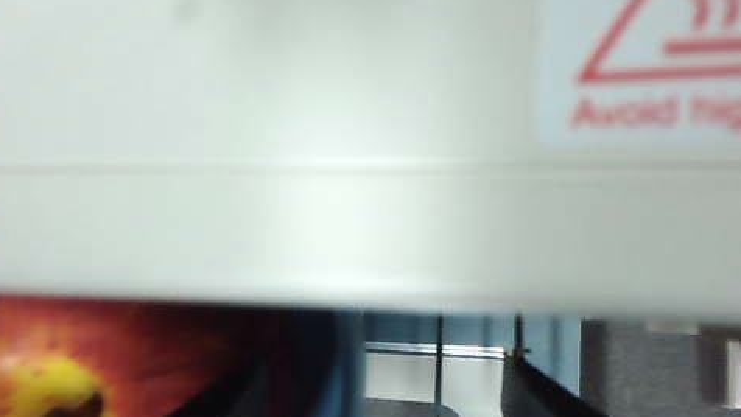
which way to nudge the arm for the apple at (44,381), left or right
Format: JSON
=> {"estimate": "left"}
